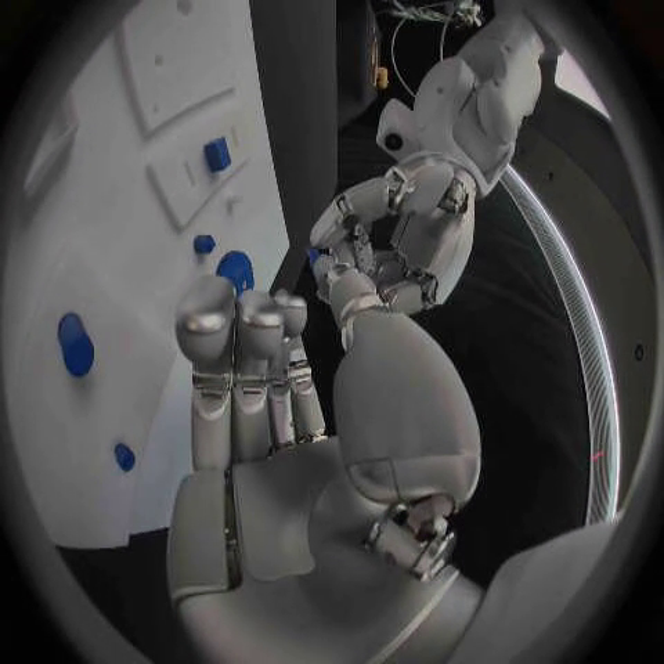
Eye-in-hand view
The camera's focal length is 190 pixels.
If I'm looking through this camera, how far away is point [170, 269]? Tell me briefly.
Close to 11.7cm.
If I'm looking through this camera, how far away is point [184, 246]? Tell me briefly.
Close to 12.5cm.
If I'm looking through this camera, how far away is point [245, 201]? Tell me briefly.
Close to 18.8cm.
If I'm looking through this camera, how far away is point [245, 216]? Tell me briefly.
Close to 19.6cm.
